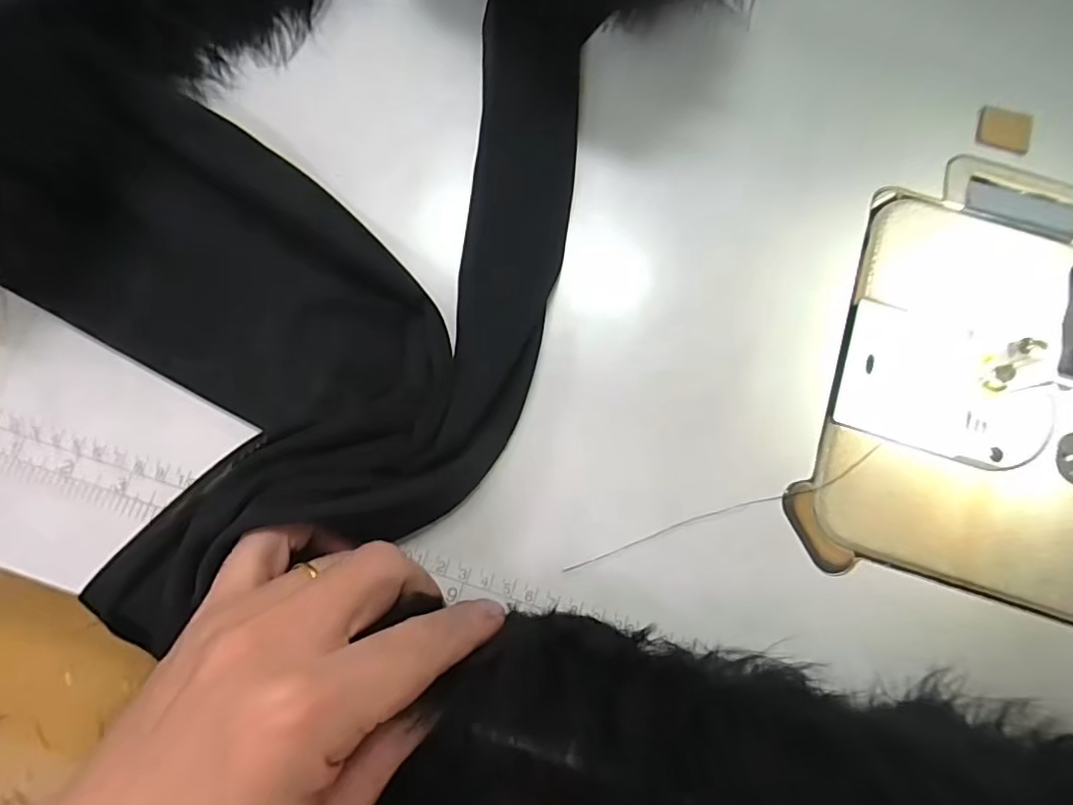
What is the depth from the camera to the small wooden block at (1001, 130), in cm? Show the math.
Edges: (977, 124), (1031, 137)
Real size across the line of sight: about 2.9 cm
Apparent size = sqrt((1031 - 977)^2 + (137 - 124)^2) = 56 px
Focal length: about 570 px
Distance = focal length * real size / apparent size = 570 * 2.9 / 56 = 29.5 cm
